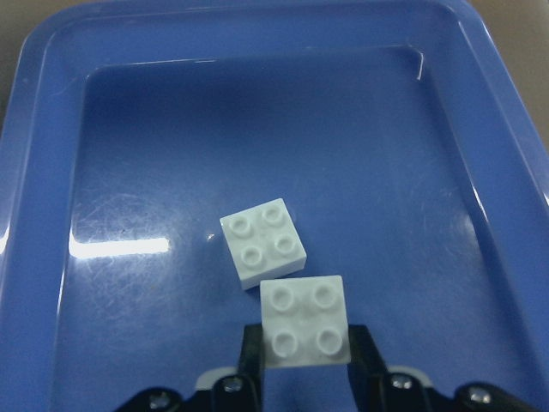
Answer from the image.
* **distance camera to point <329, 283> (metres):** 0.150
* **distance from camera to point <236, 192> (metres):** 0.214
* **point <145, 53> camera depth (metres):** 0.249
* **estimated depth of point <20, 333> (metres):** 0.167
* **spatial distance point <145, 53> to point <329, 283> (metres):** 0.190
